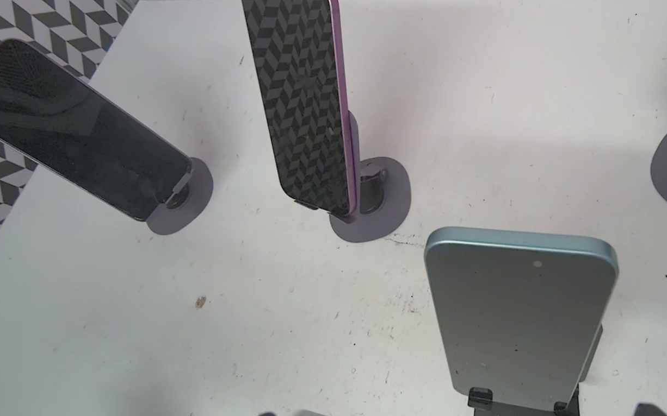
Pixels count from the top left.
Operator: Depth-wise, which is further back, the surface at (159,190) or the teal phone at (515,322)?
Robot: surface at (159,190)
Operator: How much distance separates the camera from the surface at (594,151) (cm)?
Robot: 27.1
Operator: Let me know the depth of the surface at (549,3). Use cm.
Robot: 34.5
